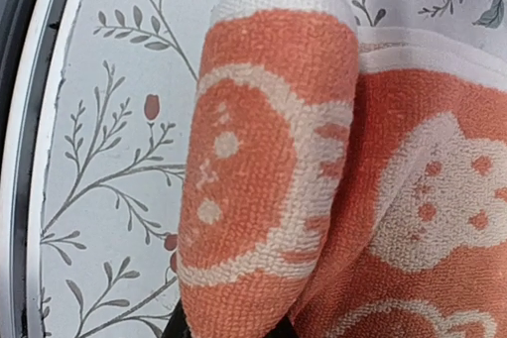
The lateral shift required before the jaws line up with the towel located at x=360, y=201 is four centimetres to the right.
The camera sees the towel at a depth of nine centimetres.
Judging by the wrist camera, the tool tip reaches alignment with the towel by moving up.
